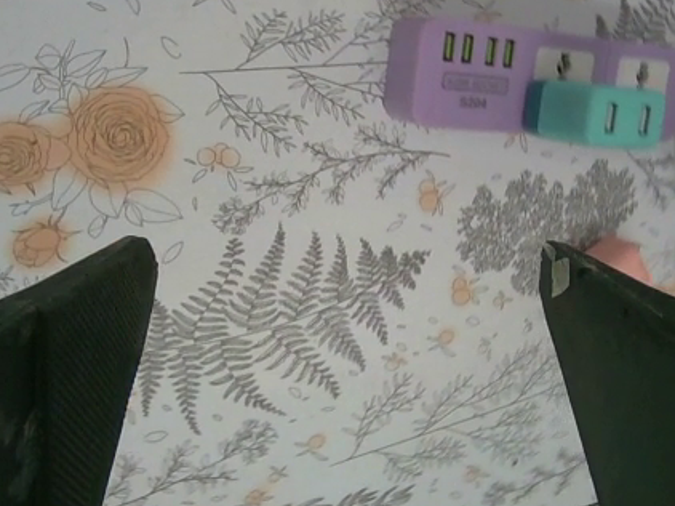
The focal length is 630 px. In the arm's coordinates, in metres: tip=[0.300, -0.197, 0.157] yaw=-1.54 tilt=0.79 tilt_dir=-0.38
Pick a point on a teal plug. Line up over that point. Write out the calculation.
Teal plug: pixel (600, 116)
Spot straight below the gripper: (228, 166)
Error right in the picture ≈ 0.138 m
Error up in the picture ≈ 0.024 m
Picture right, in the arm's axes = (cos(yaw), sin(yaw)) = (cos(-1.54), sin(-1.54)) = (0.031, -1.000)
Picture up, in the arm's axes = (-sin(yaw), cos(yaw)) = (1.000, 0.031)
Move = error right × picture right + error up × picture up = 0.138 × (0.031, -1.000) + 0.024 × (1.000, 0.031) = (0.028, -0.137) m
New position = tip + move = (0.300, -0.197) + (0.028, -0.137) = (0.328, -0.334) m
Length of the move = √(0.028² + (-0.137)²) = 0.140 m
Lined up before moving (within 0.02 m)? 0.140 ≥ 0.02, so no
